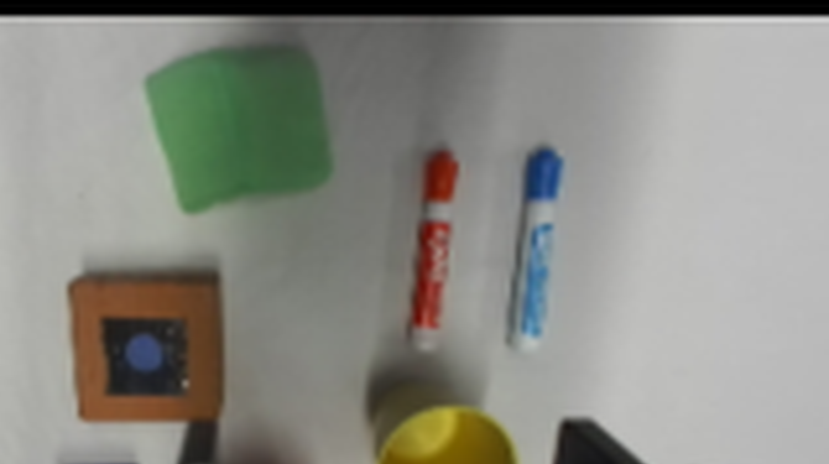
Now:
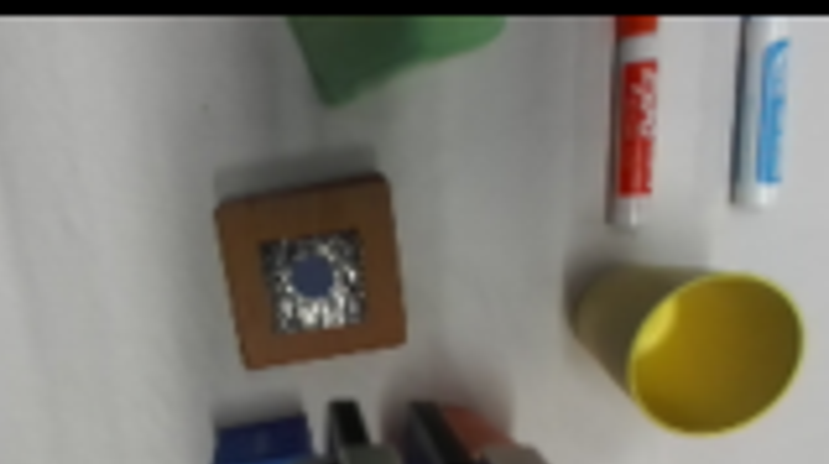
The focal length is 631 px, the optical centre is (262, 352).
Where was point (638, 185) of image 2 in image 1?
[427, 320]
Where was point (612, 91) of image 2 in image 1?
[417, 239]
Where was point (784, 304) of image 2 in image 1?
[503, 441]
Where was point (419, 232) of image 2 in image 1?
[251, 326]
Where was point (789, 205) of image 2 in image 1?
[552, 353]
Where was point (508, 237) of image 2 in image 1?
[324, 342]
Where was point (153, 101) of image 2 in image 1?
[38, 183]
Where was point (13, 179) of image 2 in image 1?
out of view
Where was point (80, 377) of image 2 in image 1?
out of view
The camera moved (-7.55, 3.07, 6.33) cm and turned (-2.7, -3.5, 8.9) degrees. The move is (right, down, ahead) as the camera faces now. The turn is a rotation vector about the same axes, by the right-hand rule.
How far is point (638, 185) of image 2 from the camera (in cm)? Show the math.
In image 1: (427, 320)
Lens distortion: small
With the camera's turn undone = (427, 320) rotated by (2.7, 3.5, -8.9) degrees = (460, 261)
Parallax in x = 460 - 638 = -178 px
Pixels from centre = 460 - 262 = 198 px
Depth = (focal length · move right - pixels from centre · move ahead) / parallax = (631 · (-7.55) - 198 · 6.33) / (-178) = (-4764.05 - 1253.34) / (-178) = -6017.39 / (-178) = 33.8 cm
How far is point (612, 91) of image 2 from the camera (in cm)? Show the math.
In image 1: (417, 239)
Lens distortion: small
With the camera's turn undone = (417, 239) rotated by (2.7, 3.5, -8.9) degrees = (438, 180)
Parallax in x = 438 - 612 = -174 px
Pixels from centre = 438 - 262 = 176 px
Depth = (focal length · move right - pixels from centre · move ahead) / parallax = (631 · (-7.55) - 176 · 6.33) / (-174) = (-4764.05 - 1114.08) / (-174) = -5878.13 / (-174) = 33.8 cm
